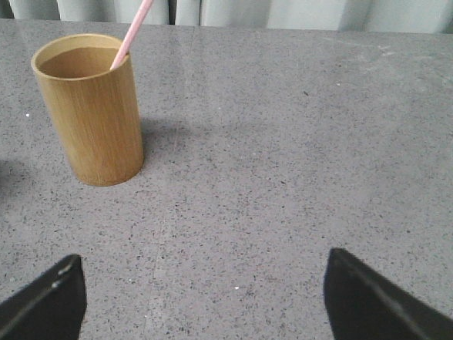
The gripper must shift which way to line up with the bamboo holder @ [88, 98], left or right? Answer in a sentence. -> To grasp the bamboo holder @ [88, 98], the jaws have to slide left.
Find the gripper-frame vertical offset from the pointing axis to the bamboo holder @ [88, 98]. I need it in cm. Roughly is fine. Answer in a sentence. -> The TCP, moving up or down in the gripper frame to center on the bamboo holder @ [88, 98], needs to go 2cm up.
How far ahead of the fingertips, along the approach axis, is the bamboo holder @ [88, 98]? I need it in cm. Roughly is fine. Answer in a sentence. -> The bamboo holder @ [88, 98] lies ahead of the gripper tips, along the gripper axis, by 22cm.
